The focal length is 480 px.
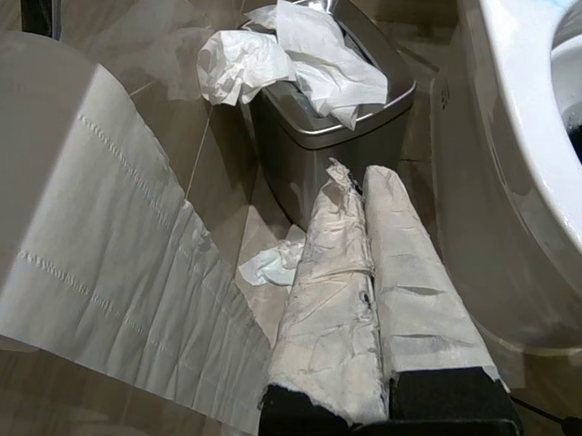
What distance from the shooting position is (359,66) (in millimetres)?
600

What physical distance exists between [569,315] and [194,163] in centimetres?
41.7

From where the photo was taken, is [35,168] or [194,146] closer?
[35,168]

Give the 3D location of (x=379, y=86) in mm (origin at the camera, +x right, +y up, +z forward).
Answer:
(109, 162, 586)

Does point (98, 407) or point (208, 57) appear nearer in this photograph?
point (98, 407)

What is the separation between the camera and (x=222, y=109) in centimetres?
65.0

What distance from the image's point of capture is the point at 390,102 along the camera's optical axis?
1.862ft

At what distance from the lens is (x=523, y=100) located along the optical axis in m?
0.411

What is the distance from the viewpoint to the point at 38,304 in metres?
0.161

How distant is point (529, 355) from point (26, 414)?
26.20 inches

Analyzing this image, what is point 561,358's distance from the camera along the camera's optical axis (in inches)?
27.62

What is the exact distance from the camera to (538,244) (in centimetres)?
39.5

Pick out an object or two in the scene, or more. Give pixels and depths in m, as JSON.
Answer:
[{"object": "toilet paper roll", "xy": [26, 185], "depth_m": 0.159}]

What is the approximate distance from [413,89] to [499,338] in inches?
14.92

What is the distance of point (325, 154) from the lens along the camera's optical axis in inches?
23.13

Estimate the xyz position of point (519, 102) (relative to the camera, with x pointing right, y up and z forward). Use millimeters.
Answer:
(200, 101, 410)

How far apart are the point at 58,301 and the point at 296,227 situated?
25.64 inches

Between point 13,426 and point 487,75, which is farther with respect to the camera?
point 487,75
